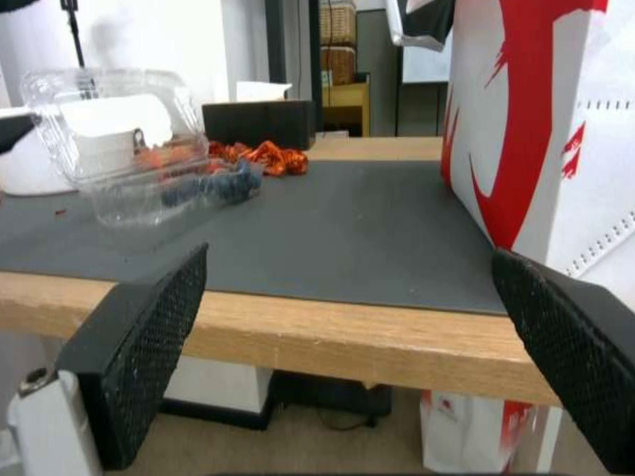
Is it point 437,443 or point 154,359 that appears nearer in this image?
point 154,359

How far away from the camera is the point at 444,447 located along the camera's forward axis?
0.990 meters

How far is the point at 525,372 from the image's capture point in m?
0.190

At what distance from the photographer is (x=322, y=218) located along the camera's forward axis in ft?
1.257

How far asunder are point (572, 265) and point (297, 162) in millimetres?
395

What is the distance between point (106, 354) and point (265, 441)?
1190mm

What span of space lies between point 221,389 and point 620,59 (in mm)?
1206

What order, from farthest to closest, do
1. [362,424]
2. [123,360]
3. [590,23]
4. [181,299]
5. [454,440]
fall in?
[362,424], [454,440], [590,23], [181,299], [123,360]

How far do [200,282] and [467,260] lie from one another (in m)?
0.239

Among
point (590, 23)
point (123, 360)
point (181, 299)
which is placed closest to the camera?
point (123, 360)

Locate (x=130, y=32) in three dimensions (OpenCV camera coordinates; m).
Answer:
(-0.496, -0.409, 0.912)

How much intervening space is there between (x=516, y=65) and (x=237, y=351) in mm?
240

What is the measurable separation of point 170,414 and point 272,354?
121.9 centimetres

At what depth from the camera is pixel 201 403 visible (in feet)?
3.986

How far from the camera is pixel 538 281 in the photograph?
97 millimetres

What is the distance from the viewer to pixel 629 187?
0.614ft

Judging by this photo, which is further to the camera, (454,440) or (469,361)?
(454,440)

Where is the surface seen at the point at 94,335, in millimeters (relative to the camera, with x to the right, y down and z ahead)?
(-48, 16, 74)

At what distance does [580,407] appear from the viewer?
0.269 ft

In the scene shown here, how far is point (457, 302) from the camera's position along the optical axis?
23.7 centimetres

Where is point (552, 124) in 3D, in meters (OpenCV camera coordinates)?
(0.136, -0.049, 0.198)

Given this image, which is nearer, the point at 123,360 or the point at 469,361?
the point at 123,360

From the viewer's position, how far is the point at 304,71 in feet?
3.989
